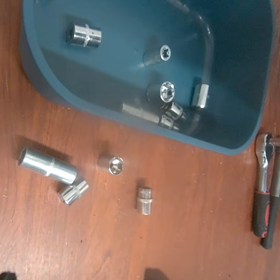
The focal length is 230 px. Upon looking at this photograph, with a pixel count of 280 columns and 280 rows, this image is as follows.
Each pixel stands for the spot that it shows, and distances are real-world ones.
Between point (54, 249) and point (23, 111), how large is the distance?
12.2 cm

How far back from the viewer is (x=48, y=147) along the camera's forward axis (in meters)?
0.187

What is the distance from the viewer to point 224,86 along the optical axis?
1.001 ft

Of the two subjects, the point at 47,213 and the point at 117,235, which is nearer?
the point at 47,213

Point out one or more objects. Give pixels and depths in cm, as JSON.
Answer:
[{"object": "long socket", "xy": [47, 166], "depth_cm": 17.1}, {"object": "short socket", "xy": [143, 201], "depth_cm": 24.6}, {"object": "hex-mouthed socket", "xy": [111, 164], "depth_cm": 21.4}, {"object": "ratchet wrench", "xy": [264, 186], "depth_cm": 41.1}]

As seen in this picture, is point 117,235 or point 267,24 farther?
point 267,24

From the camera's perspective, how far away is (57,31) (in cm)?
18.5

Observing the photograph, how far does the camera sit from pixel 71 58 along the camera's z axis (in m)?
0.195

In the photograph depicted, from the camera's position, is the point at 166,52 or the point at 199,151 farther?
the point at 199,151

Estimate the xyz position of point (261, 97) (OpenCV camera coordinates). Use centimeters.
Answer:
(11.9, -4.0, 27.4)

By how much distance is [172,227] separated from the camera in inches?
11.60

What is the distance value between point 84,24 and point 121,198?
0.162 meters

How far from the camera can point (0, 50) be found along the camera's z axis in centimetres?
15.8

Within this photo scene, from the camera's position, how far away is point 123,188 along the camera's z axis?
9.61 inches

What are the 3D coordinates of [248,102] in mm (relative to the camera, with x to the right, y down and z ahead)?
(110, -37, 281)

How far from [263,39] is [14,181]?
287mm

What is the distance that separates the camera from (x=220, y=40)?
0.313 meters

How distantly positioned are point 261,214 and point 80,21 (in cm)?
37.2
